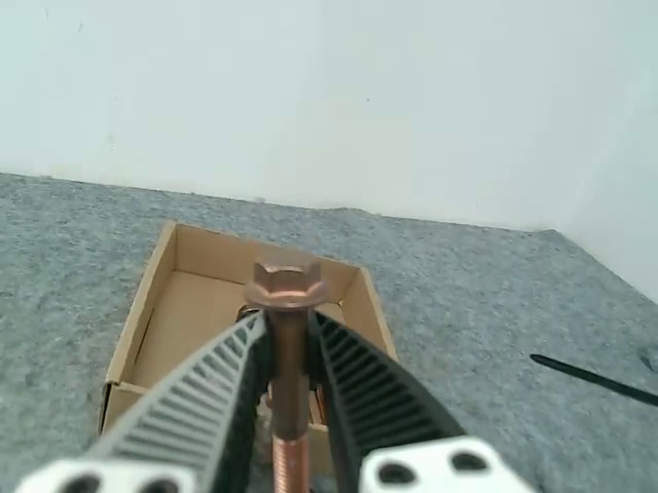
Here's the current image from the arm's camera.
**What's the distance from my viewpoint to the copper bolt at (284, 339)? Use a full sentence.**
By my estimate, the copper bolt at (284, 339) is 114 millimetres from the camera.

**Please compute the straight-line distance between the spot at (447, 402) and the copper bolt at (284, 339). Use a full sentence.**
The Euclidean distance from the spot at (447, 402) to the copper bolt at (284, 339) measures 244 millimetres.

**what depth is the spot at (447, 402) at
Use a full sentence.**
The camera is separated from the spot at (447, 402) by 323 millimetres.

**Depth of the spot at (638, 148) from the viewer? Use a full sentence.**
The distance between the lens and the spot at (638, 148) is 647 millimetres.

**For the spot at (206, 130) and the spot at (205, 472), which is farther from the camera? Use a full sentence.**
For the spot at (206, 130) versus the spot at (205, 472), the deeper object is the spot at (206, 130).

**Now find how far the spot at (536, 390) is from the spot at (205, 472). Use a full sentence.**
The direct distance between the spot at (205, 472) and the spot at (536, 390) works out to 354 millimetres.

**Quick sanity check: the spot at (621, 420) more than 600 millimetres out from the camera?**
no

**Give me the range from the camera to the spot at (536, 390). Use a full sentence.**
By my estimate, the spot at (536, 390) is 367 millimetres from the camera.

